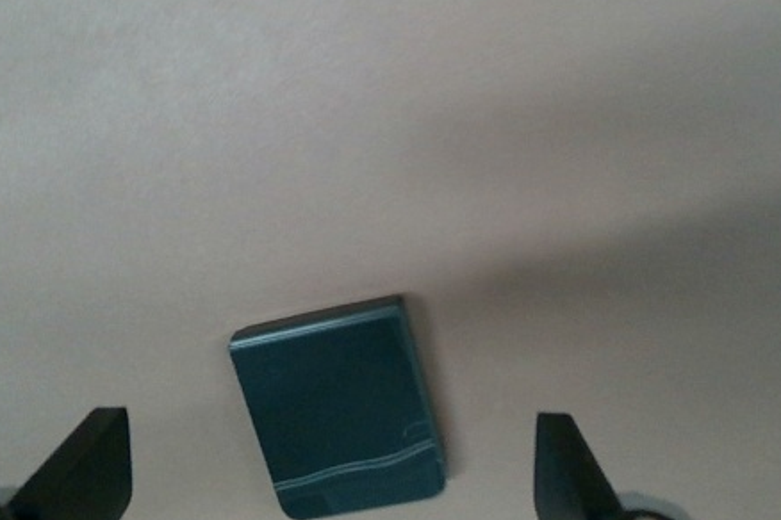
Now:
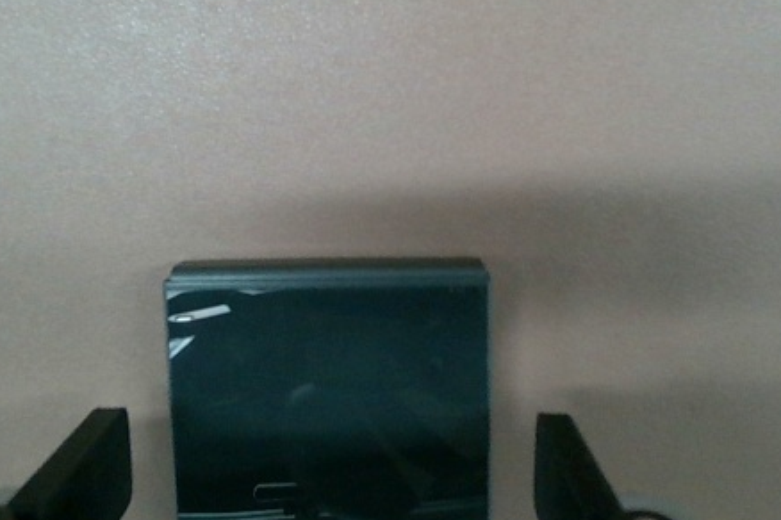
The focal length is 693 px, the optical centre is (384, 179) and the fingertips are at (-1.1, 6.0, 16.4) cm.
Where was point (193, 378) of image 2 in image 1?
[260, 402]
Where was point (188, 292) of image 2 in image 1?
[243, 352]
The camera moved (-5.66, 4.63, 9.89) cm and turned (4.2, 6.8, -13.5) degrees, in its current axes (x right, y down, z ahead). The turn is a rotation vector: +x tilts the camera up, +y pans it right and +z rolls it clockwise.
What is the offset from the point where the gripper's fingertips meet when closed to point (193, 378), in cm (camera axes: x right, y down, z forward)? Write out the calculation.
In image 1: (260, 402)
Lens distortion: small
Without the rotation = (260, 402) rotated by (-4.2, -6.8, 13.5) degrees = (111, 420)
Disparity in x = 111 − 193 = -82 px
Pixels from centre = 111 − 384 = -273 px
Depth = (focal length × move right − pixels from centre × move ahead) / disparity = (693 × (-5.66) − (-273) × 9.89) / (-82) = (-3922.38 − (-2699.97)) / (-82) = -1222.41 / (-82) = 14.9 cm
Right of the camera = (x − centre x) × depth / focal length = (193 − 384) × 14.9 / 693 = -4.1 cm
Down from the camera = (y − centre y) × depth / focal length = (378 − 179) × 14.9 / 693 = 4.3 cm
From the fingertips = (right, down, depth) − fingertips = (-4.1, 4.3, 14.9) − (-1.1, 6.0, 16.4) = (-3.0, -1.7, -1.5) cm
If I closed now, would that point be between the fingertips? no
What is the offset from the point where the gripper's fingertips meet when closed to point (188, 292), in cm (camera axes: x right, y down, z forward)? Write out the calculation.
In image 1: (243, 352)
Lens distortion: small
Without the rotation = (243, 352) rotated by (-4.2, -6.8, 13.5) degrees = (106, 364)
Disparity in x = 106 − 188 = -82 px
Pixels from centre = 106 − 384 = -278 px
Depth = (focal length × move right − pixels from centre × move ahead) / disparity = (693 × (-5.66) − (-278) × 9.89) / (-82) = (-3922.38 − (-2749.42)) / (-82) = -1172.96 / (-82) = 14.3 cm
Right of the camera = (x − centre x) × depth / focal length = (188 − 384) × 14.3 / 693 = -4.0 cm
Down from the camera = (y − centre y) × depth / focal length = (292 − 179) × 14.3 / 693 = 2.3 cm
From the fingertips = (right, down, depth) − fingertips = (-4.0, 2.3, 14.3) − (-1.1, 6.0, 16.4) = (-2.9, -3.7, -2.1) cm
If I closed now, would that point be between the fingertips? no
